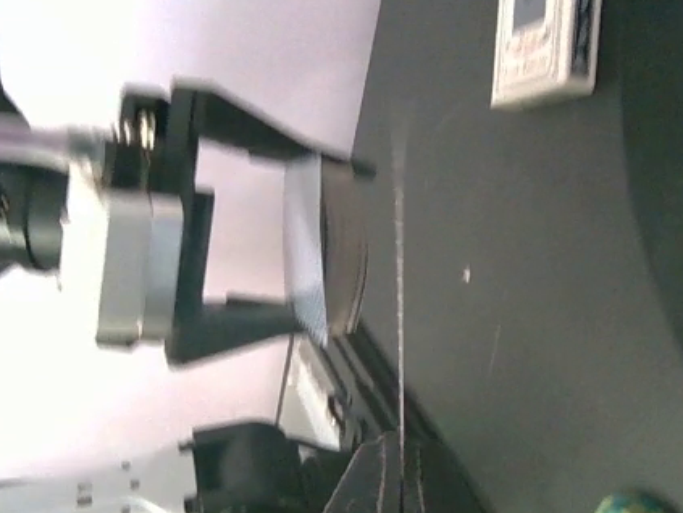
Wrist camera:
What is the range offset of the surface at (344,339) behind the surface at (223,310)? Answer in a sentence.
The surface at (344,339) sits 33.0 centimeters further back.
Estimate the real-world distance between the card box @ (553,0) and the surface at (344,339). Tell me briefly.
Somewhere around 37.0 centimeters.
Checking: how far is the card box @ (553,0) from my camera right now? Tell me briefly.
30.5 centimeters or so.
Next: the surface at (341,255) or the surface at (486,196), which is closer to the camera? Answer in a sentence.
The surface at (341,255) is in front.
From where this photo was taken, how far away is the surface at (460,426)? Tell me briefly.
Depth: 40.6 centimeters.
